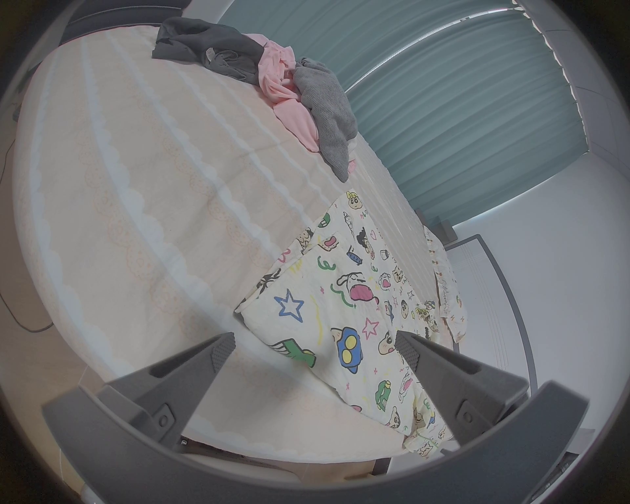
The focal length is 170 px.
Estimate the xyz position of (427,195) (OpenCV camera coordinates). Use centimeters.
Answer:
(109.4, -54.9, 140.1)

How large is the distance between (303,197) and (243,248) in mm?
130

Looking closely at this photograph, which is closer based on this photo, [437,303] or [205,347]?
[205,347]

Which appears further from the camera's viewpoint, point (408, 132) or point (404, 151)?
point (404, 151)

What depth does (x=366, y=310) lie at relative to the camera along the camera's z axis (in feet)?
0.607

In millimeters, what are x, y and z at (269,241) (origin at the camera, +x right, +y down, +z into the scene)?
(-45, -11, 167)

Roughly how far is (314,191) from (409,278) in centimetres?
38.0

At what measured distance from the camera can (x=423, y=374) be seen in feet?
0.200

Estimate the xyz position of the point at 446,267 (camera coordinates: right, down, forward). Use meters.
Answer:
(0.777, 0.092, 0.843)

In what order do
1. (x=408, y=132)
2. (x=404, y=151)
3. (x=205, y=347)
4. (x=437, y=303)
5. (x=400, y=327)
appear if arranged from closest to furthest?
(x=205, y=347) < (x=400, y=327) < (x=437, y=303) < (x=408, y=132) < (x=404, y=151)

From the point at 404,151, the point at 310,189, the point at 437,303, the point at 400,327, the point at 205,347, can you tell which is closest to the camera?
the point at 205,347

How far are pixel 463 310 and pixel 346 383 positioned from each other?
0.995m

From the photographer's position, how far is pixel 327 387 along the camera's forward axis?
0.457 feet

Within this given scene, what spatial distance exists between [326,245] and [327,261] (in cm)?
1.9

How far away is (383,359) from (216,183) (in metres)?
0.286

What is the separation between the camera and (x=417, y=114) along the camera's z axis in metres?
0.992

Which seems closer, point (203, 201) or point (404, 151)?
point (203, 201)

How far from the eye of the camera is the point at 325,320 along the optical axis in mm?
145

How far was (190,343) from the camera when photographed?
0.288 feet

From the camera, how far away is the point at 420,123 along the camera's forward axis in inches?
40.42

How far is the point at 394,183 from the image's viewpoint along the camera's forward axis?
1092 mm

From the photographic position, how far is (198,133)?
14.7 cm

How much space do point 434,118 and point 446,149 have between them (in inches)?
10.93
